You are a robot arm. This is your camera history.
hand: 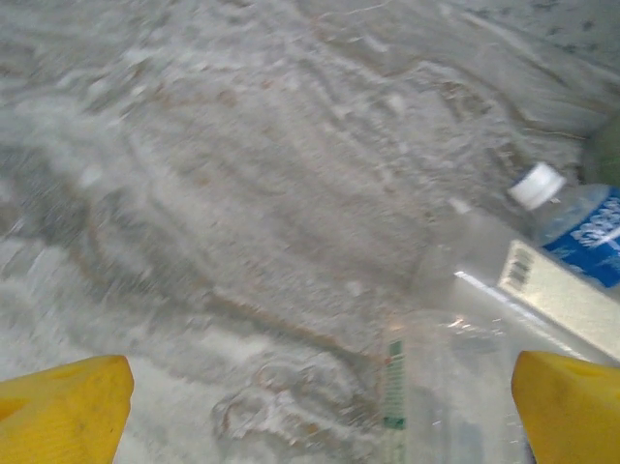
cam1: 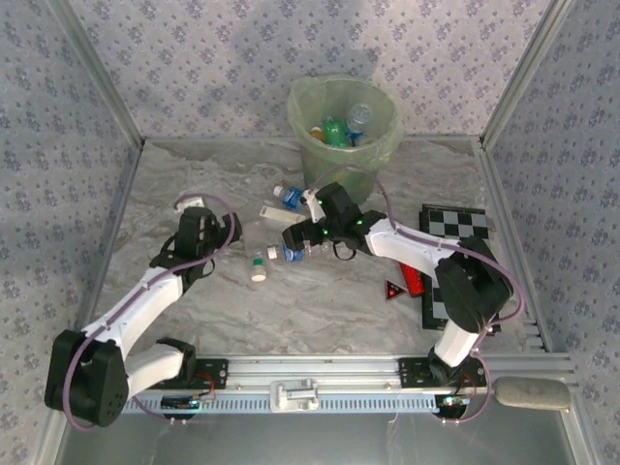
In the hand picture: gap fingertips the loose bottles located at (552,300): 0.17 meters
